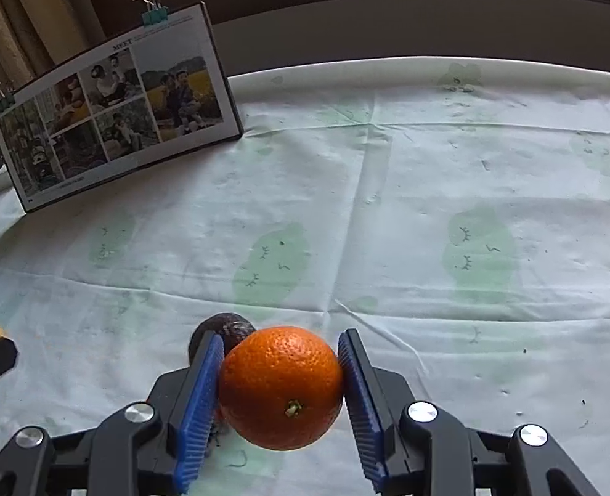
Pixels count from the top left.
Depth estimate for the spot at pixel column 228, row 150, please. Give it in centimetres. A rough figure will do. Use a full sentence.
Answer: In this image, the depth of the spot at pixel column 228, row 150 is roughly 34 cm.
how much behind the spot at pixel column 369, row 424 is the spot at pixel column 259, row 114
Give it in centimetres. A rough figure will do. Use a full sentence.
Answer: Relative to the camera, the spot at pixel column 259, row 114 is deeper than the spot at pixel column 369, row 424 by 30 cm.
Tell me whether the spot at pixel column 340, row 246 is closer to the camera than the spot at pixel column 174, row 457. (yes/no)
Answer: no
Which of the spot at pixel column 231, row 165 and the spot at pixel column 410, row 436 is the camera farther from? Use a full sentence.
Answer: When the spot at pixel column 231, row 165 and the spot at pixel column 410, row 436 are compared by camera distance, the farther is the spot at pixel column 231, row 165.
